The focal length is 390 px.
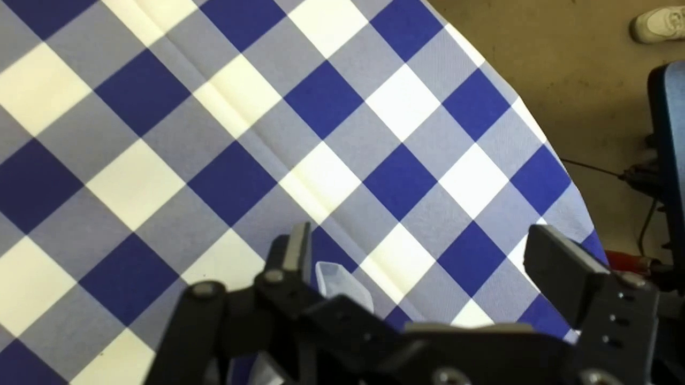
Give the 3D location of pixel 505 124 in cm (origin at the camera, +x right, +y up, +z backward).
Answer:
(13.0, 5.5, -31.2)

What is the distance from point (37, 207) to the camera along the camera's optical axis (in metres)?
0.24

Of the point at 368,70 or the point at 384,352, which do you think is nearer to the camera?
the point at 384,352

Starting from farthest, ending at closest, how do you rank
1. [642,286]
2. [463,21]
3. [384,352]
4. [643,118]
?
[643,118], [463,21], [642,286], [384,352]

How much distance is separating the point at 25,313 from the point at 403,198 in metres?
0.25

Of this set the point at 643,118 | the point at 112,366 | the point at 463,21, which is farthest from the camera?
the point at 643,118

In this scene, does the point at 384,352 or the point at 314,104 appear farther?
the point at 314,104

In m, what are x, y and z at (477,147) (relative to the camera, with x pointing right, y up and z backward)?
(0.104, 0.036, -0.305)

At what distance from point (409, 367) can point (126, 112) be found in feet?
0.82

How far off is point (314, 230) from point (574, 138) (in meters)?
1.31

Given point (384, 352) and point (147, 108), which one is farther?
point (147, 108)

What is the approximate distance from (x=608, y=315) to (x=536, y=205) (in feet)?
0.79

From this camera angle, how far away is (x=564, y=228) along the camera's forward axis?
0.32 m

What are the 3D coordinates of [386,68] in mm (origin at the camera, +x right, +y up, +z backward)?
(33, 94, -293)

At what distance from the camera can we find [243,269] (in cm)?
26.3

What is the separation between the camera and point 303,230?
0.15 metres

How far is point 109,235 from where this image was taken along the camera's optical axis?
9.73 inches

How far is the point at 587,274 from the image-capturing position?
0.12 m

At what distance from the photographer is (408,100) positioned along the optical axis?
0.29 m

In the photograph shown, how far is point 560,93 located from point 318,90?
127.9cm

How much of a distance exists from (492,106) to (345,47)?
125mm

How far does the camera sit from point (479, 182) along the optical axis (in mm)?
304

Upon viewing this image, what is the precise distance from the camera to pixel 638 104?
136.6cm
